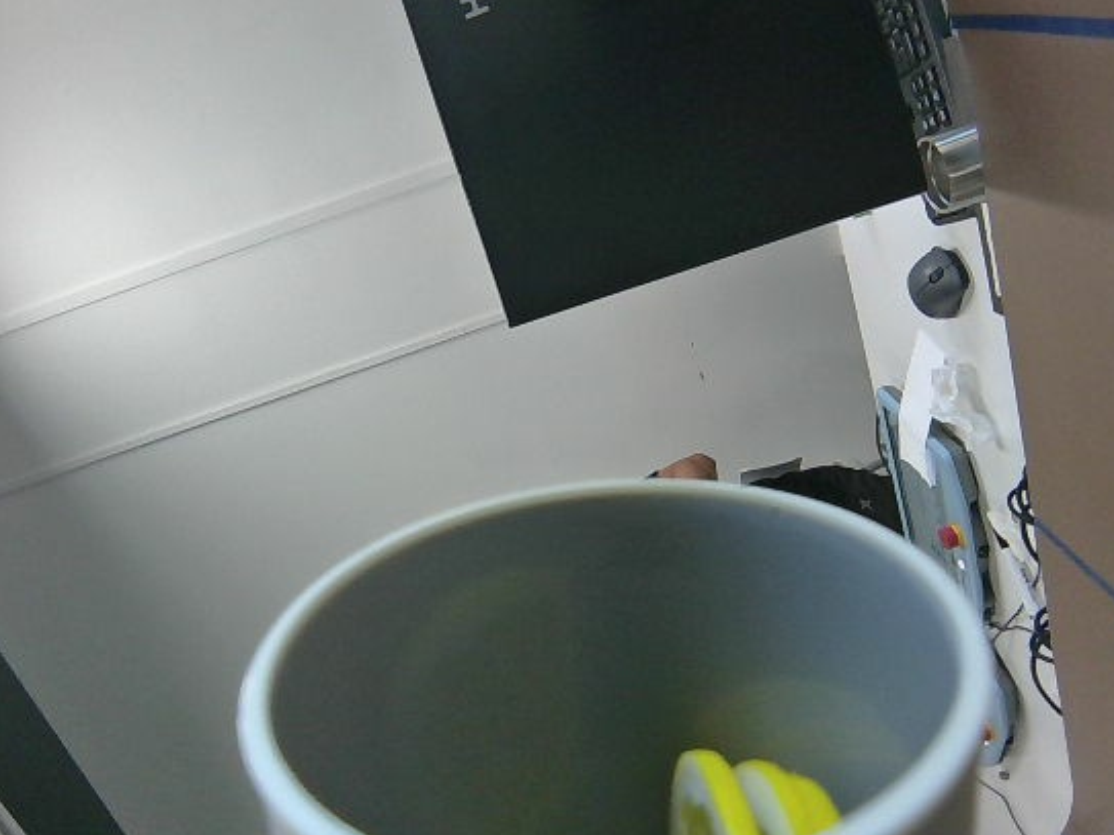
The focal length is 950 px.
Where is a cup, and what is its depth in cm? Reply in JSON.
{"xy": [474, 704], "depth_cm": 13.5}
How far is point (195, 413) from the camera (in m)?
2.731
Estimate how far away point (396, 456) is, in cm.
278.9
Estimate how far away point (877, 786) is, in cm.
12.0
